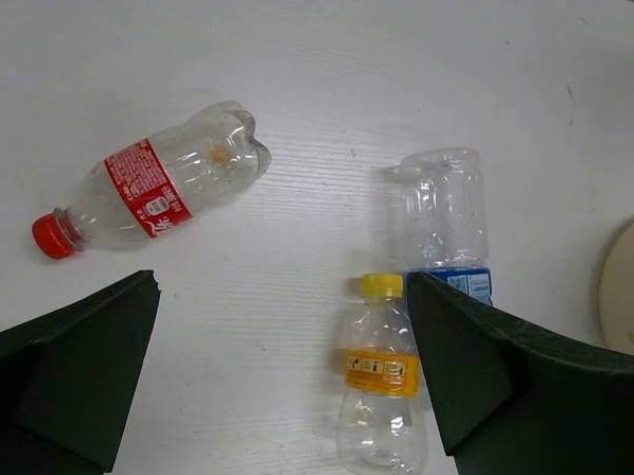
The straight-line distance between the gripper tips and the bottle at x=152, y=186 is 141mm.
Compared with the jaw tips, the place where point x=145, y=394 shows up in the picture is lower.
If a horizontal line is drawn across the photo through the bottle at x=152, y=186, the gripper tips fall below it.
